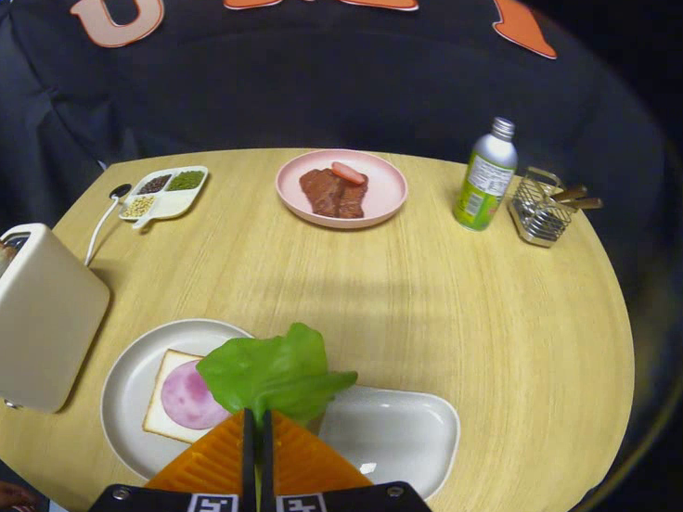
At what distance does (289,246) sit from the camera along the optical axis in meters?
0.40

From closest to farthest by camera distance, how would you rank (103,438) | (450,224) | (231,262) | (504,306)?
(103,438) < (504,306) < (231,262) < (450,224)

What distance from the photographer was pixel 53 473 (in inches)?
5.32

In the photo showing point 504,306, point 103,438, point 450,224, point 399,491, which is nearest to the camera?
point 399,491

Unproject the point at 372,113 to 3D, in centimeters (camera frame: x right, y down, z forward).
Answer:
(8.4, -33.6, 56.7)

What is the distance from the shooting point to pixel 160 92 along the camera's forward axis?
0.59m

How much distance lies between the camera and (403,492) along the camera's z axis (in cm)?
6.0

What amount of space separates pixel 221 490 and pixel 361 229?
1.263 ft

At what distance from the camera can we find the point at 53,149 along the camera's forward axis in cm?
57.5

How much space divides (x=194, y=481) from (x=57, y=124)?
1.09m

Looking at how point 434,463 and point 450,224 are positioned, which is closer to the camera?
point 434,463

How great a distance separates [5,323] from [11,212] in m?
0.82

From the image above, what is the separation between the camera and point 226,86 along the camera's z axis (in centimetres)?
55.7

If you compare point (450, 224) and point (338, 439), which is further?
point (450, 224)

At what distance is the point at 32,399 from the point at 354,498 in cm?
35.2

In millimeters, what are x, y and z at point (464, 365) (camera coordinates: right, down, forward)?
(140, 125, 289)

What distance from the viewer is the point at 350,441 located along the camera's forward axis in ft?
0.76

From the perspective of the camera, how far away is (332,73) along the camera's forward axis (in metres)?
0.50

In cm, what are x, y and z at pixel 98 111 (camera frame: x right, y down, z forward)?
(-70.8, -58.2, 63.8)

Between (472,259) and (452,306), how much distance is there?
3.65 inches

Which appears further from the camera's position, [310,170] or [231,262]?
[310,170]

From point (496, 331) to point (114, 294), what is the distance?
497mm

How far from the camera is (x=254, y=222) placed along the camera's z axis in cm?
43.2
